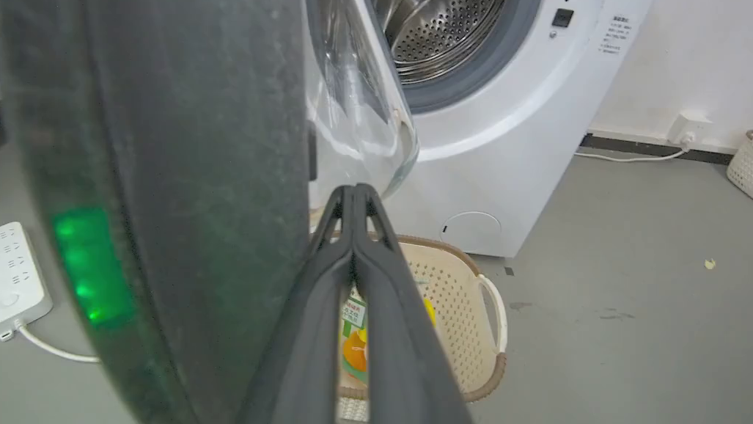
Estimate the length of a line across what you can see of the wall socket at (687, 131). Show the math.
Real size ≈ 11.2 cm
Endpoints: (681, 144), (698, 111)
Size in the image = √((698 − 681)² + (144 − 111)²) = 37 px
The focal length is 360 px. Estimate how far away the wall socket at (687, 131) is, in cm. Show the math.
Distance from the camera = focal length × real size ÷ size in the image = 360 × 11.2 ÷ 37 = 109.0 cm
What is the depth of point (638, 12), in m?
0.434
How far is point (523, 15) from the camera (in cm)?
46.8
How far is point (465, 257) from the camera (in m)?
0.554
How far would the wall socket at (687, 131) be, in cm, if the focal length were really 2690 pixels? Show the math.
Distance from the camera = focal length × real size ÷ size in the image = 2690 × 11.2 ÷ 37 = 814.3 cm
